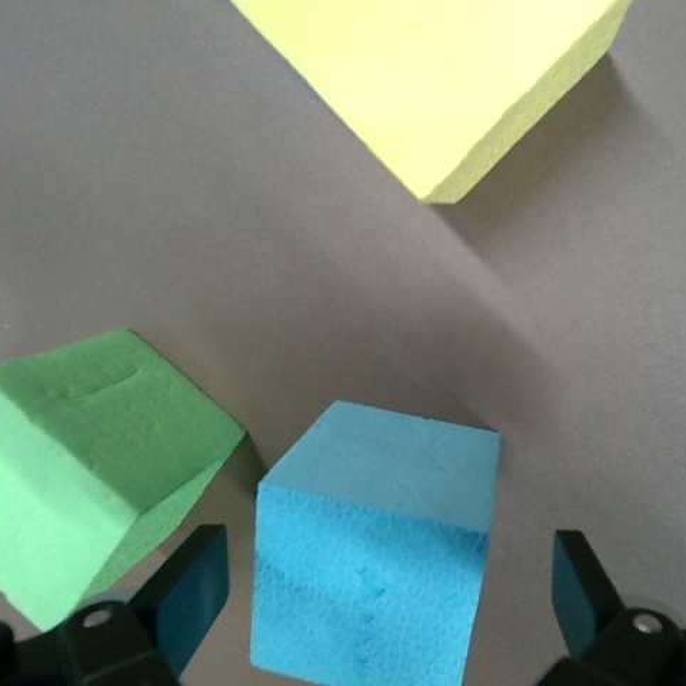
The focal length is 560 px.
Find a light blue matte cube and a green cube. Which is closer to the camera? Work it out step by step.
Light blue matte cube: at (375, 508), depth ≈ 13.5 cm
Green cube: at (96, 443), depth ≈ 15.8 cm
Depths: 13.5 < 15.8
Answer: light blue matte cube
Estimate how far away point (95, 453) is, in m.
0.155
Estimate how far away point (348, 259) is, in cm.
18.3
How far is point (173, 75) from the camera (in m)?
0.178
